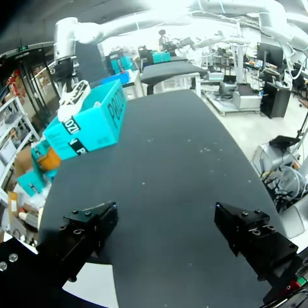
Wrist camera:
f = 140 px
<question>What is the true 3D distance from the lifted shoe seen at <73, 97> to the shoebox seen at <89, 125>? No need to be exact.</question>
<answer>18cm.</answer>
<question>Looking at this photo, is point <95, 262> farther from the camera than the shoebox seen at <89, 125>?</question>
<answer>No.</answer>
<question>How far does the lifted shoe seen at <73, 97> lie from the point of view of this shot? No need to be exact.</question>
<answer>45cm.</answer>
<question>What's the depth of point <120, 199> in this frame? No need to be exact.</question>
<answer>32cm.</answer>
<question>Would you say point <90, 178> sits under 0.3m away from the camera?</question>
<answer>No.</answer>
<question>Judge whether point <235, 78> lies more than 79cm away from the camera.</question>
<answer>Yes.</answer>
